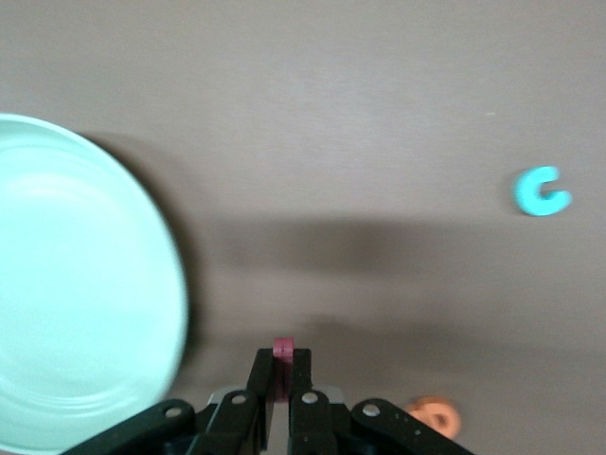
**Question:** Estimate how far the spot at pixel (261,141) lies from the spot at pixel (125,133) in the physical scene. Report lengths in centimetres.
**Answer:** ~8.2 cm

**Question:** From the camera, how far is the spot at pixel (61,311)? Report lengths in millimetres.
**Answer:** ~229 mm

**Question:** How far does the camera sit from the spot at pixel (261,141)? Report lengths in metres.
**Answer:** ~0.205 m

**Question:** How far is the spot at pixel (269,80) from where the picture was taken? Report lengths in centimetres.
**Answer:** ~20.0 cm

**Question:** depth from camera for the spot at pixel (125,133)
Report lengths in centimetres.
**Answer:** ~21.3 cm

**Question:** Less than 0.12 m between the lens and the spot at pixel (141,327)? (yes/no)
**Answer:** No

